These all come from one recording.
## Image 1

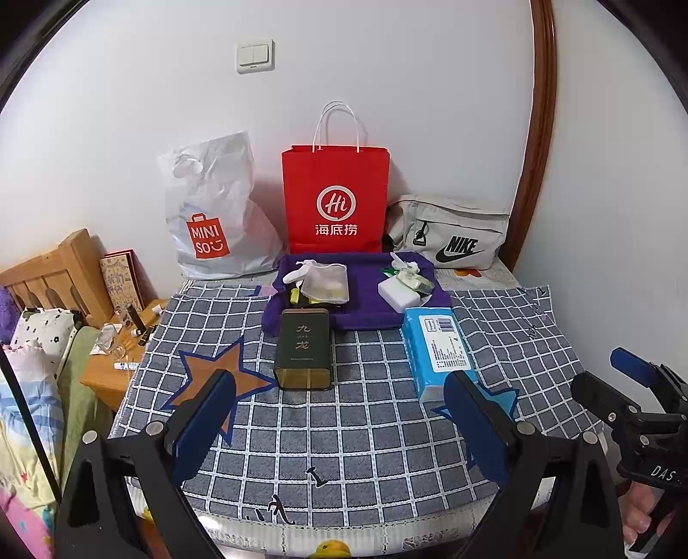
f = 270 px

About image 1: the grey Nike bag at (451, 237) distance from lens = 0.601 m
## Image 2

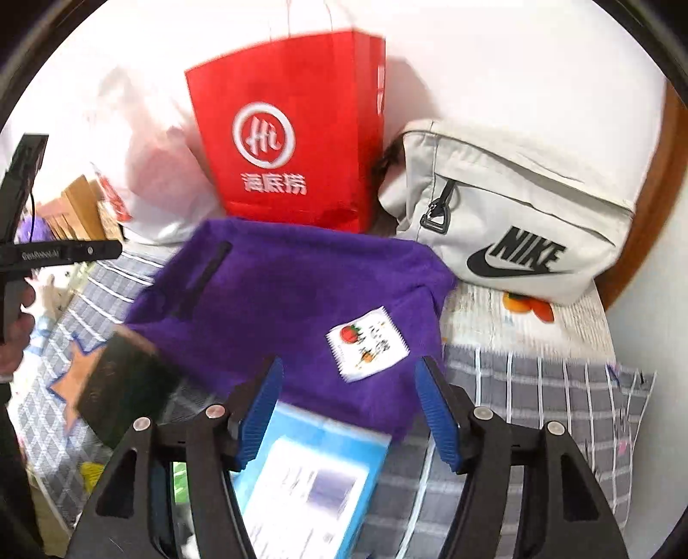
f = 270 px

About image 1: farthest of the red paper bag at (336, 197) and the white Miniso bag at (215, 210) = the red paper bag
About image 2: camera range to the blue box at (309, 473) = 0.138 m
